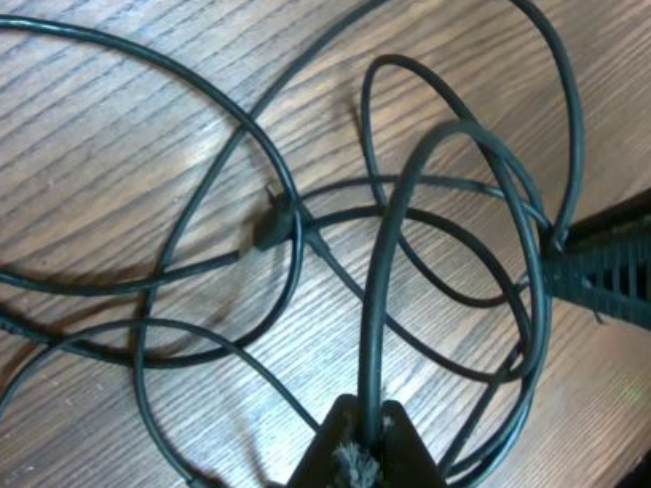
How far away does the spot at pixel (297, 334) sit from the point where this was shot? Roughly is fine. The range from the camera to the spot at pixel (297, 334) is 0.26 meters.
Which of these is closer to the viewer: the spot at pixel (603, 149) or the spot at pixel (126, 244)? In the comparison between the spot at pixel (603, 149) and the spot at pixel (126, 244), the closer to the camera is the spot at pixel (126, 244).
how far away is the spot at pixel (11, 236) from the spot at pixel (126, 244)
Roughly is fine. The vector from the spot at pixel (126, 244) to the spot at pixel (11, 236) has a length of 0.04 meters.
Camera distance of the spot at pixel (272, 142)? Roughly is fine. The image puts the spot at pixel (272, 142) at a depth of 0.23 meters.
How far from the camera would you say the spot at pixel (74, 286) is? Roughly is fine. The image puts the spot at pixel (74, 286) at a depth of 0.22 meters.
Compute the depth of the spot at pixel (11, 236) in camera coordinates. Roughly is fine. The spot at pixel (11, 236) is at a depth of 0.21 meters.
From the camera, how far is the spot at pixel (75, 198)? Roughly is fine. The spot at pixel (75, 198) has a depth from the camera of 0.22 meters.
